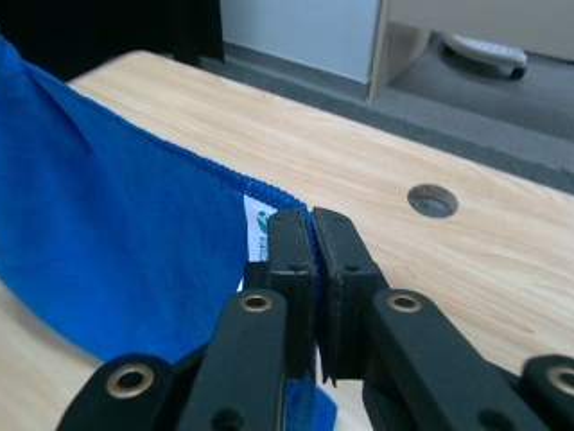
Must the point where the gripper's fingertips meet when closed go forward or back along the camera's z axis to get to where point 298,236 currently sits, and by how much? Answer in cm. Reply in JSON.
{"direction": "back", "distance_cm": 2.0}

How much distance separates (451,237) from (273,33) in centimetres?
158.8

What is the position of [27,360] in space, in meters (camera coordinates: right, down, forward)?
(-0.199, 0.111, 0.288)

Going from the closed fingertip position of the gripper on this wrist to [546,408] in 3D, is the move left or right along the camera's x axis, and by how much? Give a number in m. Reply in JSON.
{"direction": "right", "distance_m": 0.030}

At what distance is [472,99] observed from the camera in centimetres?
160.4

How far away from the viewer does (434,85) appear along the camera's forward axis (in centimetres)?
169.3

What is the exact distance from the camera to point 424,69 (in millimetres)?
1794

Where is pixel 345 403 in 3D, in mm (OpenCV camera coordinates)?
(40, 129, 268)

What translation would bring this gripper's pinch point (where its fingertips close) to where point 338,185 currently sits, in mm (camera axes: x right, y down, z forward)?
(50, -40, 307)

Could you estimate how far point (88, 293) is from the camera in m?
0.29

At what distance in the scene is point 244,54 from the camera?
1857 millimetres

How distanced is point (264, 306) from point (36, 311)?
30.0 centimetres

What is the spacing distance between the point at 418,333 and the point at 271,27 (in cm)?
183.9

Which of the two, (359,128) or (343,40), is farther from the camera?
(343,40)

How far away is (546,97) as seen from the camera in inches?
63.22

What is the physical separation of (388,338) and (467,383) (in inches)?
0.53

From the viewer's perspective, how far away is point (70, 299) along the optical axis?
29.1cm

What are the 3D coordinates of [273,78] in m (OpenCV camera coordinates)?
(-0.062, -0.621, 1.759)

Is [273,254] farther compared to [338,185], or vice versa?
[338,185]

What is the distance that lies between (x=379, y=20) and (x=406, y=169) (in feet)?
3.88

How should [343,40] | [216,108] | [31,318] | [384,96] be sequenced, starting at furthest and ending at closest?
[384,96] > [343,40] > [216,108] > [31,318]

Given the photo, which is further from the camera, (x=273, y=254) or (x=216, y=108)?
(x=216, y=108)

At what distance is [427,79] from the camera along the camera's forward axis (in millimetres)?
1726

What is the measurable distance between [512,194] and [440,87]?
1437 mm

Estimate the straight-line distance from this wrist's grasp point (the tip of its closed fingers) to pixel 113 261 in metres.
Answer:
0.22

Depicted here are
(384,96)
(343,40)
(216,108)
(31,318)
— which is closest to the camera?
(31,318)

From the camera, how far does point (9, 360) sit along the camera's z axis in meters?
0.29
